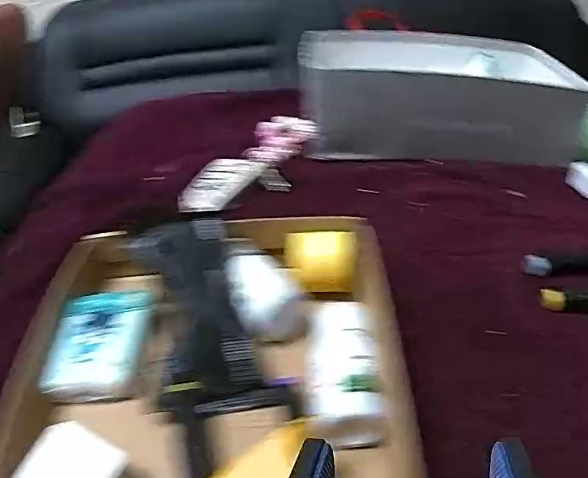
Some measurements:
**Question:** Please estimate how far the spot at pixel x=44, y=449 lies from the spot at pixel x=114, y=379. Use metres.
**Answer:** Roughly 0.057 metres

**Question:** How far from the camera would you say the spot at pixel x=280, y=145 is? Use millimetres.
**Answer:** Roughly 482 millimetres

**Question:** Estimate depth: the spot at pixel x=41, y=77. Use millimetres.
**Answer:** Roughly 1351 millimetres

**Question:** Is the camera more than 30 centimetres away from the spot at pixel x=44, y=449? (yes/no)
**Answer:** No

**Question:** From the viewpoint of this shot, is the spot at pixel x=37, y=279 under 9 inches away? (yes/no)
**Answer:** No

